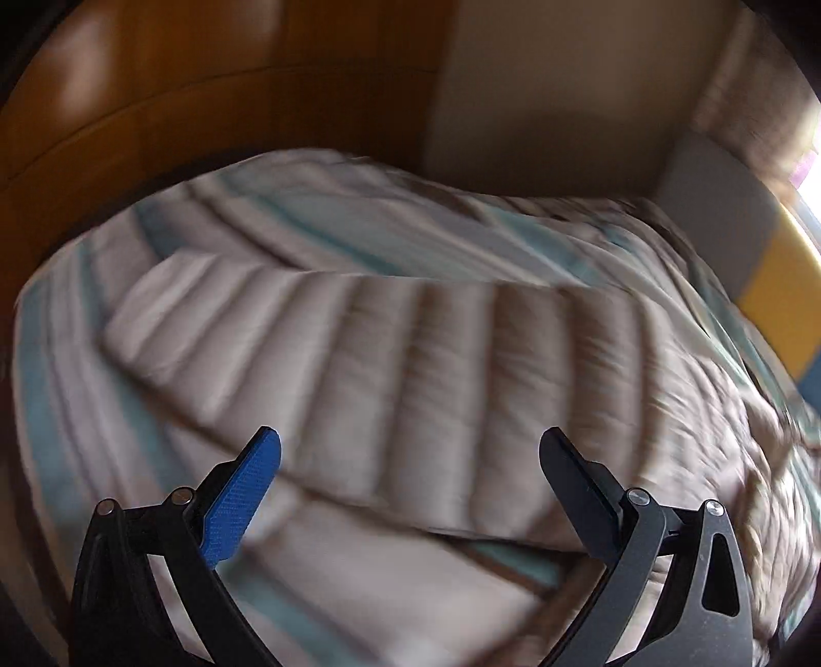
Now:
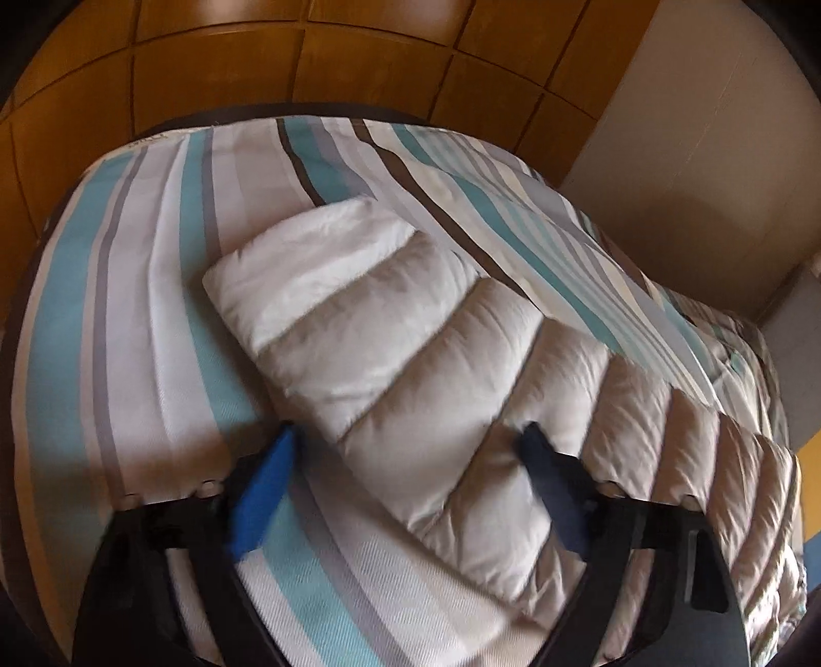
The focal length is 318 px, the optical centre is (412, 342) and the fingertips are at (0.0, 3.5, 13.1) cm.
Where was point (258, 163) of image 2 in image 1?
[125, 249]
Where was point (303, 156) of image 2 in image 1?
[150, 231]
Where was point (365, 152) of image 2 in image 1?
[185, 210]
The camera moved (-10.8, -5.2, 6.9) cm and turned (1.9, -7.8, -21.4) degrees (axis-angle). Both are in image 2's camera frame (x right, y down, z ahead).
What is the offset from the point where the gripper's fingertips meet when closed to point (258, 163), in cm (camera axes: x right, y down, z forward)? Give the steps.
Same point in image 1: (125, 249)
Lens distortion: too large to triangulate
Estimated depth ≈ 20.9 cm
Right of the camera ≈ -12.7 cm
Down from the camera ≈ -14.7 cm
From the fingertips = (right, down, depth) - fingertips = (-12.7, -14.7, 20.9) - (0.0, 3.5, 13.1) = (-12.7, -18.2, 7.8) cm
Is that point where the fingertips would close? no
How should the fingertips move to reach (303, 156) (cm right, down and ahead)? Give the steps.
Same point in image 1: (150, 231)
Lens distortion: too large to triangulate
Estimated depth ≈ 23.1 cm
Right of the camera ≈ -9.5 cm
Down from the camera ≈ -16.2 cm
From the fingertips = (right, down, depth) - fingertips = (-9.5, -16.2, 23.1) - (0.0, 3.5, 13.1) = (-9.5, -19.7, 10.0) cm
Is that point where the fingertips would close? no
